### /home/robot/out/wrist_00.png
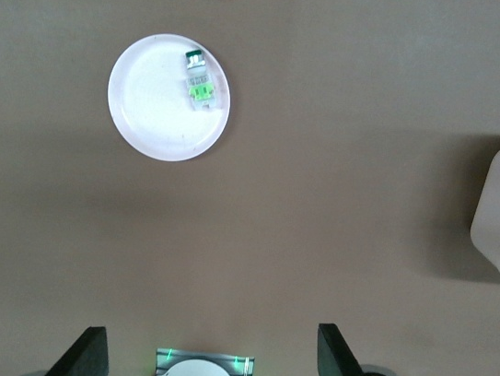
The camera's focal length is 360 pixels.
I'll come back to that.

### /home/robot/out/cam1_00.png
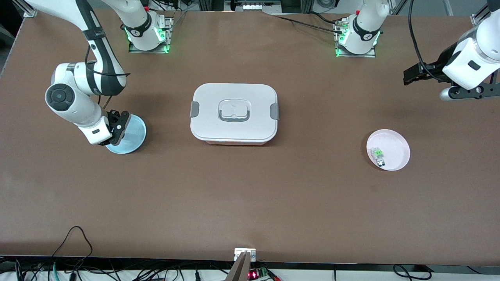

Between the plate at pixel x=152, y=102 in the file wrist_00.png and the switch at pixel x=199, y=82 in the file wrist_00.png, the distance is 8.8 centimeters.
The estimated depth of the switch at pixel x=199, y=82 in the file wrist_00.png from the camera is 51.4 centimeters.
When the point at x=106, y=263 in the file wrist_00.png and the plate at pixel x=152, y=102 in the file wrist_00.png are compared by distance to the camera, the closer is the plate at pixel x=152, y=102 in the file wrist_00.png.
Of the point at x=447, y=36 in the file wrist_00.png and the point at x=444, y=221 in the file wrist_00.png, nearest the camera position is the point at x=447, y=36 in the file wrist_00.png.
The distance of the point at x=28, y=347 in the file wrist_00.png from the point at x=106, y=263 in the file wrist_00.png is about 27.2 centimeters.
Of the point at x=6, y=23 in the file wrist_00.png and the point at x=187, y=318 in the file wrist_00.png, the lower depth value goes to the point at x=6, y=23 in the file wrist_00.png.
